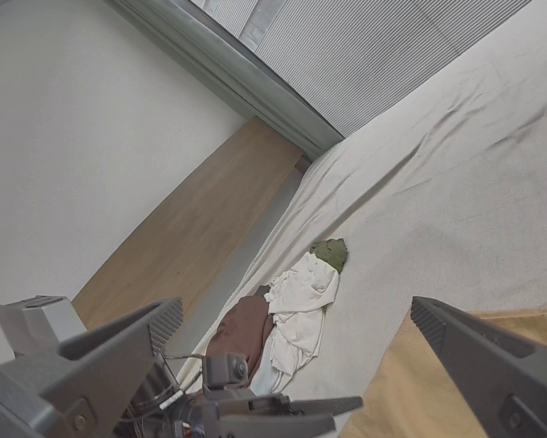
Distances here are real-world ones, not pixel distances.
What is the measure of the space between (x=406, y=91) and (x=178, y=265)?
1.33 meters

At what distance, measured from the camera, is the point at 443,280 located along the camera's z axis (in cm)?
30.0

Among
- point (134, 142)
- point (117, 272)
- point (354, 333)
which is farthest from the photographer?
point (134, 142)

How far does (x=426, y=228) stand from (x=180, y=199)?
1.01 metres

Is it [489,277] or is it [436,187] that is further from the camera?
[436,187]

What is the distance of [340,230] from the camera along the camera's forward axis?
2.163 feet

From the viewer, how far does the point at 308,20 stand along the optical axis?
98.8 cm

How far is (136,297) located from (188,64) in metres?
1.35

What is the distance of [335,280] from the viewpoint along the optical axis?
517 mm

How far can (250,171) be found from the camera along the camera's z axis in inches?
51.70

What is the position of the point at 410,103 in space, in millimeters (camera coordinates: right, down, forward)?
(532, -437, 805)

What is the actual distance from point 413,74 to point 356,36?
1.095 feet

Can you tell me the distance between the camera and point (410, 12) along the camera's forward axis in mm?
733

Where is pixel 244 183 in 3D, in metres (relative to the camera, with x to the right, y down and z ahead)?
(-0.152, -0.183, 1.279)

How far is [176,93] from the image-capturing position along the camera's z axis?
52.01 inches

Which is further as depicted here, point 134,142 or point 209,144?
point 209,144

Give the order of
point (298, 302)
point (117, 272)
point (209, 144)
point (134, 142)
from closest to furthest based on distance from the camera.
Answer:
1. point (298, 302)
2. point (117, 272)
3. point (134, 142)
4. point (209, 144)

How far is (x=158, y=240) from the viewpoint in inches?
40.39

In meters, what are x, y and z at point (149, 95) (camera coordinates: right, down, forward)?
(-0.727, -0.675, 1.231)

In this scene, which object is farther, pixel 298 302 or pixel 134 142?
pixel 134 142

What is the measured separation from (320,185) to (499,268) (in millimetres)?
857

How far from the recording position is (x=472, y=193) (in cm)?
33.0

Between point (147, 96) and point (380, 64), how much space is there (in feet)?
4.18
